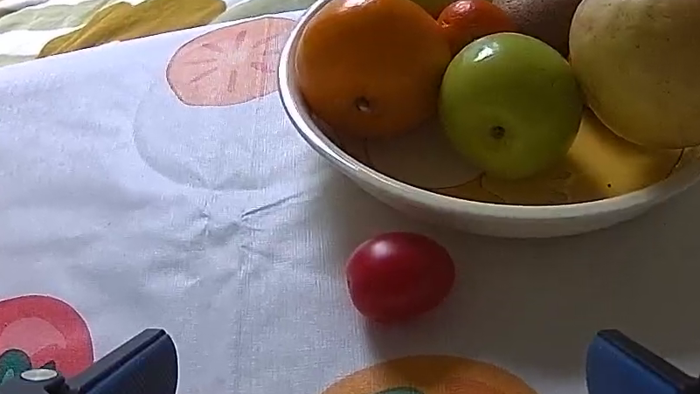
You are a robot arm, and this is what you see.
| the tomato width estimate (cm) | 3.6 |
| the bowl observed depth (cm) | 20.1 |
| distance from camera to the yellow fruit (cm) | 19.7 |
